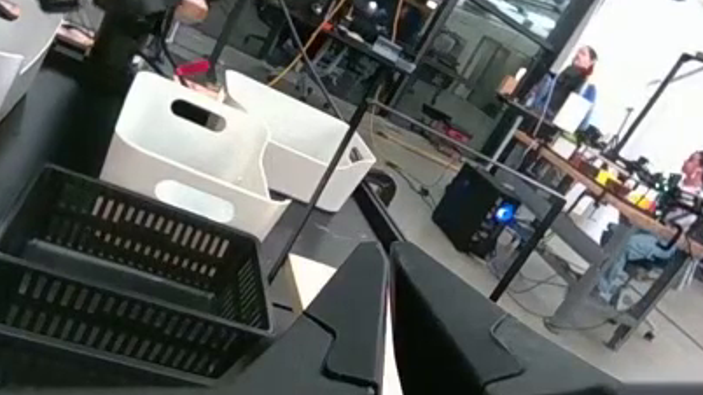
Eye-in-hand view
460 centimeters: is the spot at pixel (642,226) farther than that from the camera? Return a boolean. false
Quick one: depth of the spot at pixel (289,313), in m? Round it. 0.45
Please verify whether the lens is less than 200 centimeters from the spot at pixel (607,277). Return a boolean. false
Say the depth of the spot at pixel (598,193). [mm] 3273
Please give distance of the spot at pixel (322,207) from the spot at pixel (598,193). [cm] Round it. 295
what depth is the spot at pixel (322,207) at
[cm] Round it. 71
